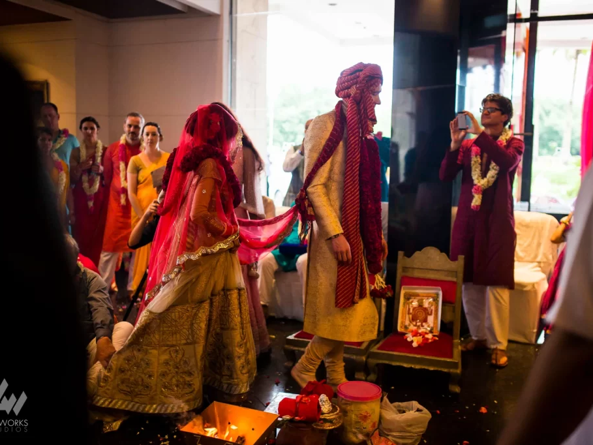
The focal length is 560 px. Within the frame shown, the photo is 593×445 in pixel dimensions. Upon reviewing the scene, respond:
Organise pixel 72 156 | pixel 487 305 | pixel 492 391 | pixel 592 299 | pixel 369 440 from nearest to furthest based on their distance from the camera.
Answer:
pixel 592 299 < pixel 369 440 < pixel 492 391 < pixel 487 305 < pixel 72 156

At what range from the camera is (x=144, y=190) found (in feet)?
17.4

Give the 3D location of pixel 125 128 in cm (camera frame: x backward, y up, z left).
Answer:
(-558, 93, 169)

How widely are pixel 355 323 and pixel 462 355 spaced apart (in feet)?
4.92

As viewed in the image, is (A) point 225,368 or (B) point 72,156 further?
(B) point 72,156

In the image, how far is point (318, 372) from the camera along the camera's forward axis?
12.5 ft

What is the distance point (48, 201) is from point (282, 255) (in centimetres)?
442

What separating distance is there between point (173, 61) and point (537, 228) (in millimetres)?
4552

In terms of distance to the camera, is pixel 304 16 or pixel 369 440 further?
pixel 304 16

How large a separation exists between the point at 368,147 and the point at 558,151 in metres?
3.77

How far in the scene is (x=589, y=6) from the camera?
5.21 m

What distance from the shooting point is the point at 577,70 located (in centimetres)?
578

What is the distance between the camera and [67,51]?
6.88 metres

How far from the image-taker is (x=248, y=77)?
21.8ft

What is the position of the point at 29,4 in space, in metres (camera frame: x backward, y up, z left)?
(-6.12, 2.37, 2.90)

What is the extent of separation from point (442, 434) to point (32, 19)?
21.6ft

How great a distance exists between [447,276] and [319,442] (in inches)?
70.1

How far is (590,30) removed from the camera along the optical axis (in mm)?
5501

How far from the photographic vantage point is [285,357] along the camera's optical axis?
4.02 m

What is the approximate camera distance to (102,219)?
5.70 meters

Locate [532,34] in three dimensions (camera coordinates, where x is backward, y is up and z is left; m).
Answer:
(-5.68, 1.89, -2.38)

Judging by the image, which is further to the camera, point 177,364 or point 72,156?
point 72,156

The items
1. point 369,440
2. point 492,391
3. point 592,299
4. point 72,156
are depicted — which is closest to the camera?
point 592,299
